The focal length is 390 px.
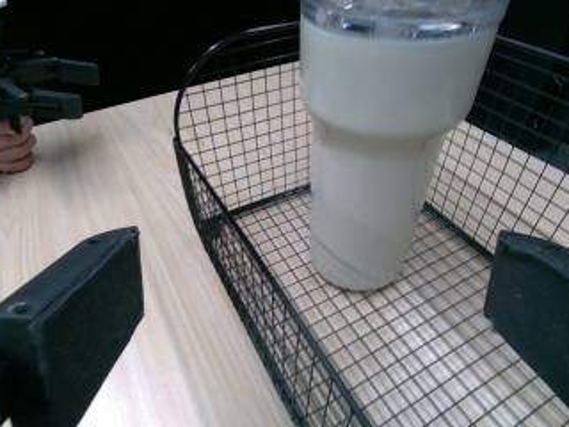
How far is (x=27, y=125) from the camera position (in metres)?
0.416

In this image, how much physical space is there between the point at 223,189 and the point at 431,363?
0.250m

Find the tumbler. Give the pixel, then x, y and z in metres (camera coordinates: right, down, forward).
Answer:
(379, 152), at (0.050, -0.032, 0.205)

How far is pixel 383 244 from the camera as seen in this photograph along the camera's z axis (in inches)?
10.30

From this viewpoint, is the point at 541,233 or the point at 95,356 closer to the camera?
the point at 95,356

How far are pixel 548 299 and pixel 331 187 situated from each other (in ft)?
0.555

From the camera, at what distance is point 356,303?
29.7 centimetres

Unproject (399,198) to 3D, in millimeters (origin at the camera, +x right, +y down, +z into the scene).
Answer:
(68, -9, 233)

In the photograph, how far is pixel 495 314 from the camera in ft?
0.304

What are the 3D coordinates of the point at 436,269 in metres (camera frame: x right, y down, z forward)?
(0.124, 0.046, 0.319)

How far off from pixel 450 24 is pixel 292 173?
0.891 ft

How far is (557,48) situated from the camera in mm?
1296

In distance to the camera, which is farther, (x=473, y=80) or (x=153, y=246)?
(x=153, y=246)

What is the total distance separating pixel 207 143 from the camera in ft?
1.559

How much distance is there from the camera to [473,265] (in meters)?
0.321

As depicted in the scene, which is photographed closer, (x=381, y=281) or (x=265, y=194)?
(x=381, y=281)

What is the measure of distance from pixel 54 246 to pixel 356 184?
283mm

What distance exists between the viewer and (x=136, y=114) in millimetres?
532
